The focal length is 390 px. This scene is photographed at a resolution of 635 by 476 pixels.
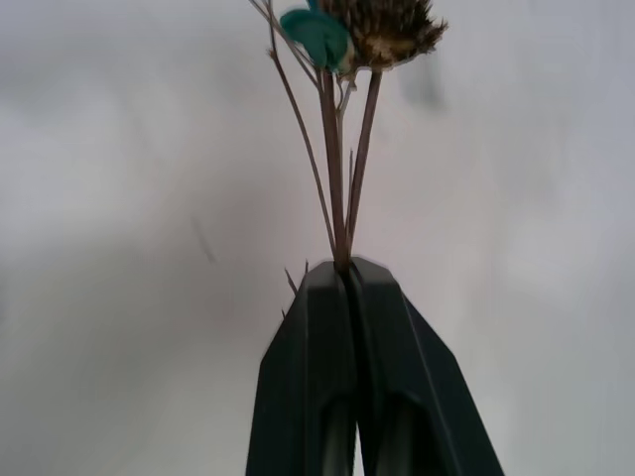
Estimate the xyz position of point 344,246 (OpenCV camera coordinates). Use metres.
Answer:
(0.008, 0.002, 0.099)

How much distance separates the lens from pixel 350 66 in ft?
0.318

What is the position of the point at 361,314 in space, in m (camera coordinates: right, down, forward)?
(0.009, 0.014, 0.069)

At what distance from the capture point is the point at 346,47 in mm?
93

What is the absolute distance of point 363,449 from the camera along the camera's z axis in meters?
0.068

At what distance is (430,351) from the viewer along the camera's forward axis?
66 millimetres

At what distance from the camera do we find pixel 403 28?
97mm

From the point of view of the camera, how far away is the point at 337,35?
91 millimetres

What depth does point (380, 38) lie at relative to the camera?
9.5 cm

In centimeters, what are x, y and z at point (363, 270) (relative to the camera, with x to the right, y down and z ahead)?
(1.1, 0.7, 8.4)

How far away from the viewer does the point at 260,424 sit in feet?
0.198

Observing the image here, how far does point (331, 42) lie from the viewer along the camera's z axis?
92 mm
